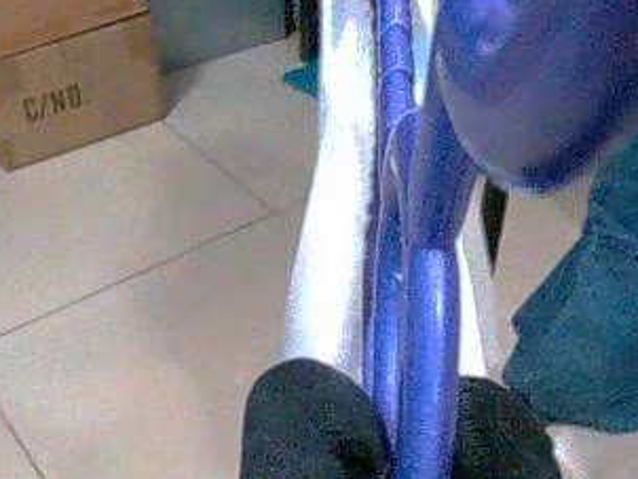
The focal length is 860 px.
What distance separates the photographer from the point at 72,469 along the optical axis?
1.00m

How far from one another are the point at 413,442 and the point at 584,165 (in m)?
0.03

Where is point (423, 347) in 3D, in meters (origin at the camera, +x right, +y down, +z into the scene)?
(0.009, 0.010, 0.077)

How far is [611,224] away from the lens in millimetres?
457

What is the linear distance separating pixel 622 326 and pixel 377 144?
374mm

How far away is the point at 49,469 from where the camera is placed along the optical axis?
99.9 centimetres

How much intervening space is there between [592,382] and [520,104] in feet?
1.49

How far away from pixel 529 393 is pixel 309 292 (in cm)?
40.8

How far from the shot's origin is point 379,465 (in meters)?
0.07

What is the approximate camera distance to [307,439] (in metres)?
0.08

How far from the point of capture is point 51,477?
3.243ft

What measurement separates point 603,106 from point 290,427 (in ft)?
0.13

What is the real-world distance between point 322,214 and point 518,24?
0.08 m

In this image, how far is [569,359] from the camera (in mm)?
482

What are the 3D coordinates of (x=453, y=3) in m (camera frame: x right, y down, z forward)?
(0.011, -0.019, 0.071)

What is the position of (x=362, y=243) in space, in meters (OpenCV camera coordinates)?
(0.006, 0.001, 0.122)

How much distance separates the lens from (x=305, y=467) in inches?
2.86

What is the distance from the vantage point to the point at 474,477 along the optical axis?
0.240ft
